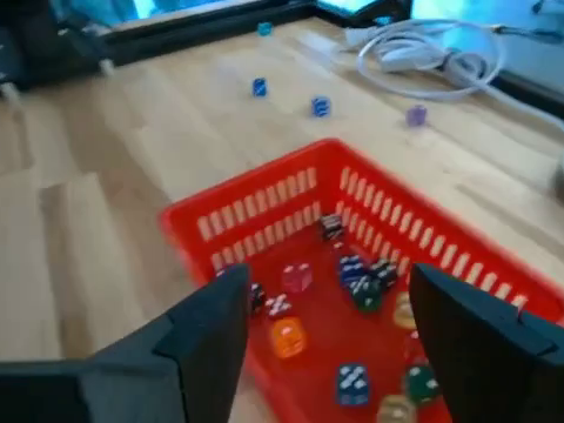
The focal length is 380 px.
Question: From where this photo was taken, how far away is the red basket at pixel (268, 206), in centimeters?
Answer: Maybe 22.3 cm.

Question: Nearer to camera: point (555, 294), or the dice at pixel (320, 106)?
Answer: Point (555, 294), I think.

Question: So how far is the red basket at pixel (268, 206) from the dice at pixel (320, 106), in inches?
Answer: The distance is about 6.8 in.

